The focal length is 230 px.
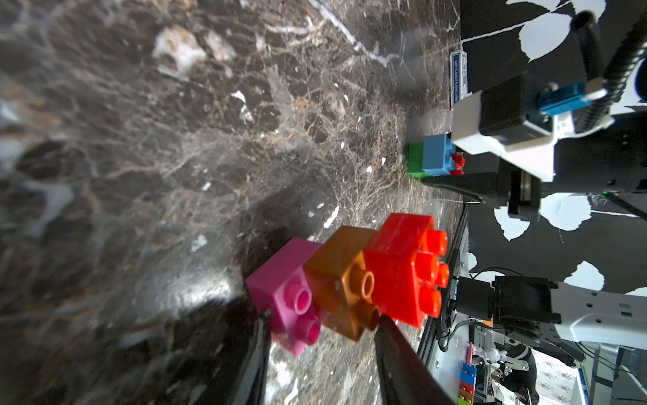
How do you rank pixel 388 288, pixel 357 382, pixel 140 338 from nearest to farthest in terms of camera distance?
1. pixel 140 338
2. pixel 388 288
3. pixel 357 382

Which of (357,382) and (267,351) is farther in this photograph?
(357,382)

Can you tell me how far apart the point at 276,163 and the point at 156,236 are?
0.177 ft

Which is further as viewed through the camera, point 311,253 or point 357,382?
point 357,382

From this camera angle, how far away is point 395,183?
0.223 metres

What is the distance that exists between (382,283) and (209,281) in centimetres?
6.6

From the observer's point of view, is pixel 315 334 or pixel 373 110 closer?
pixel 315 334

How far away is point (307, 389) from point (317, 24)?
19.2cm

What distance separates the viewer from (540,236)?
0.595 metres

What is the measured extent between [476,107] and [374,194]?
88 mm

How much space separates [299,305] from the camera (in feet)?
0.289

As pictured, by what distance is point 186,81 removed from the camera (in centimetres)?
7.5

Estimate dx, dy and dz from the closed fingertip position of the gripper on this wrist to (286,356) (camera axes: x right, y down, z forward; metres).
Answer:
(-0.016, 0.025, 0.020)

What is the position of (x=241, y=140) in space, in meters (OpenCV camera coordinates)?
(-0.031, -0.021, 0.091)

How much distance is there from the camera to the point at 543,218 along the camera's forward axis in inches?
22.73

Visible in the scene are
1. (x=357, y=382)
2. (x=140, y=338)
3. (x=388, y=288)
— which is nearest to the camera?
(x=140, y=338)

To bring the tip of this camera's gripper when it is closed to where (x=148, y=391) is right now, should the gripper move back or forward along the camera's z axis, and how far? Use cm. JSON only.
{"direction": "back", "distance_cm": 2.6}

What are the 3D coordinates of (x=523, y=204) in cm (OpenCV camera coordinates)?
(17.7, 0.6, 19.4)

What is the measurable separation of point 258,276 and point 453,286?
45.4 centimetres

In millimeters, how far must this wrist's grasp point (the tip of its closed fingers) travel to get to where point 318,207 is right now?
57

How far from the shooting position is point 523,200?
0.634 ft

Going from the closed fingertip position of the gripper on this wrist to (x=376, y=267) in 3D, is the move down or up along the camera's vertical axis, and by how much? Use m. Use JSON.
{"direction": "up", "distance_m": 0.024}

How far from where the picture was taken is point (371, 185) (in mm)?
182

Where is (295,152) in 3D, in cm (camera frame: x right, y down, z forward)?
(-1.1, -2.1, 11.5)

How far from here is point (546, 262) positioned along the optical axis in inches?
23.86

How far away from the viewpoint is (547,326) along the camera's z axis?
325mm

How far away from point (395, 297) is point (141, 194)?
93mm
